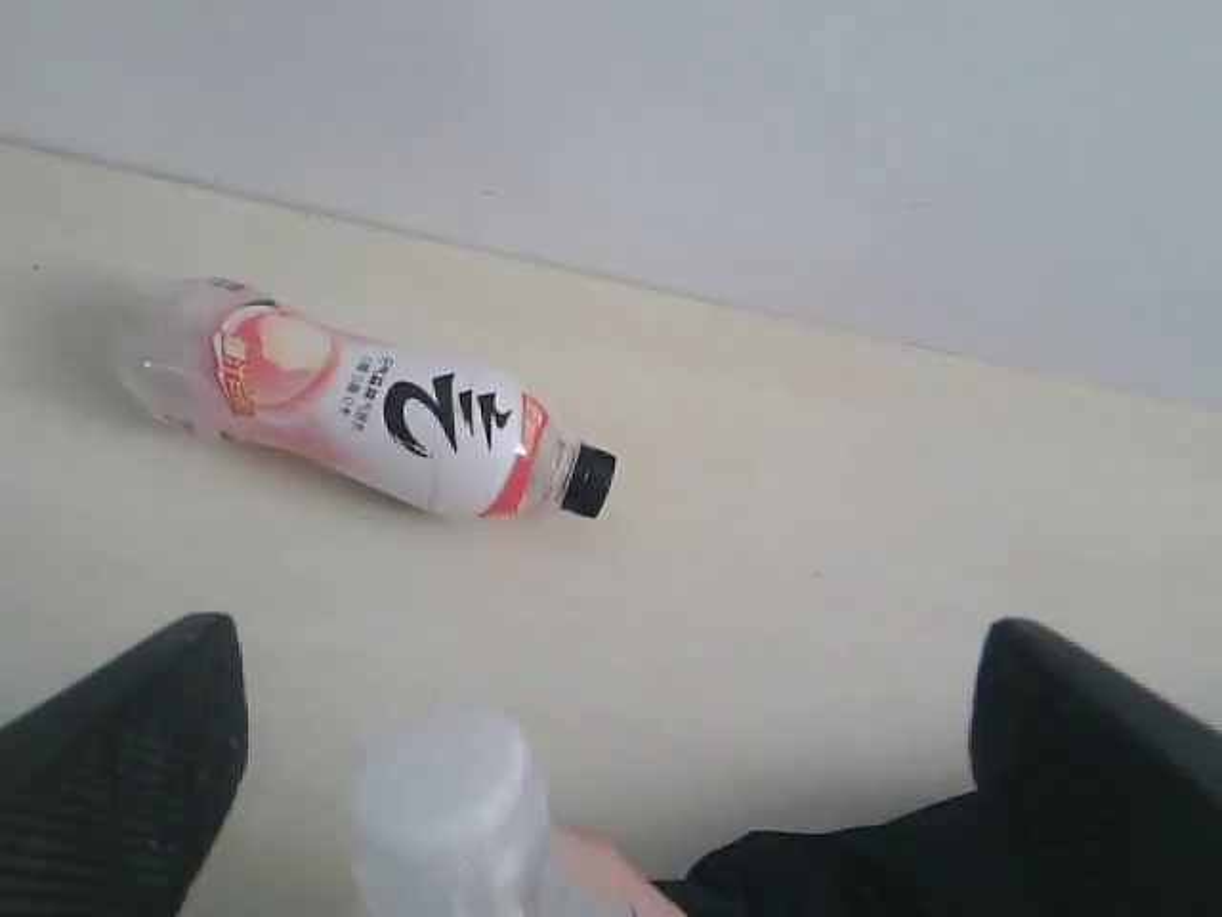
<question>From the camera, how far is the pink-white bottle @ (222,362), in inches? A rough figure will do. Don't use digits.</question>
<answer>Fifteen inches</answer>
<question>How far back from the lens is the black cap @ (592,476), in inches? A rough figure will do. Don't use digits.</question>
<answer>Sixteen inches</answer>
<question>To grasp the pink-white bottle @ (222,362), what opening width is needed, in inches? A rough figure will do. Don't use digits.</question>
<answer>Two inches</answer>
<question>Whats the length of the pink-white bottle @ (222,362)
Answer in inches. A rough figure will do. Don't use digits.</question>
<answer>Eight inches</answer>
